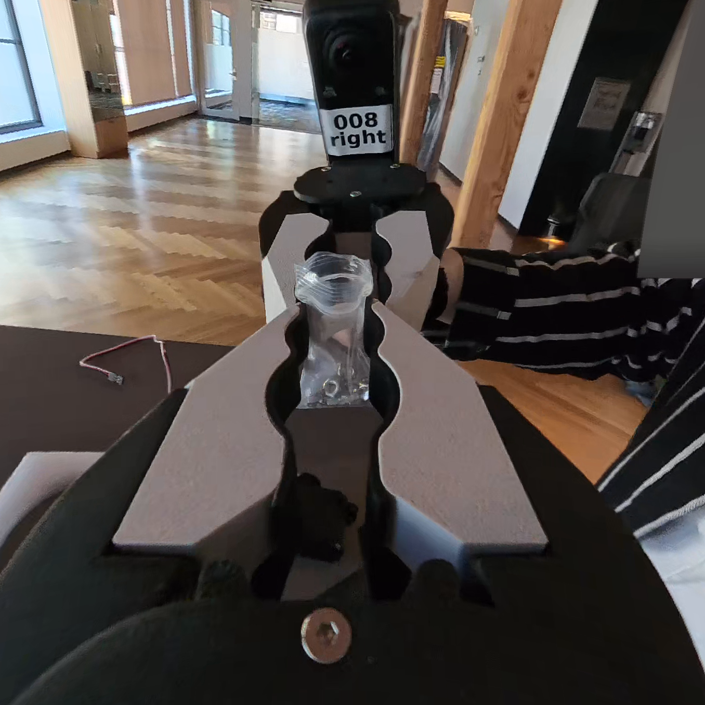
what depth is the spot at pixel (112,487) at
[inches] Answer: Estimated at 2.8in.
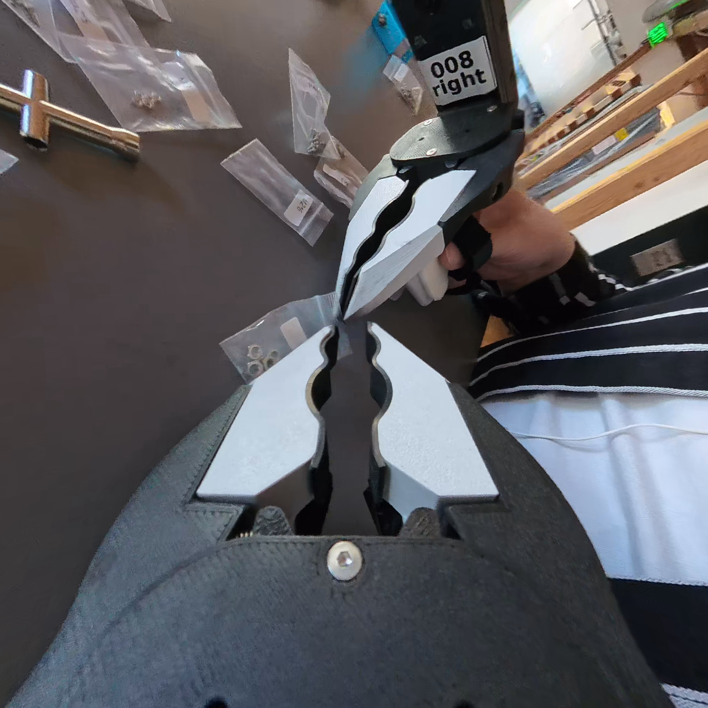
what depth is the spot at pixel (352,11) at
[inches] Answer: Estimated at 13.1in.
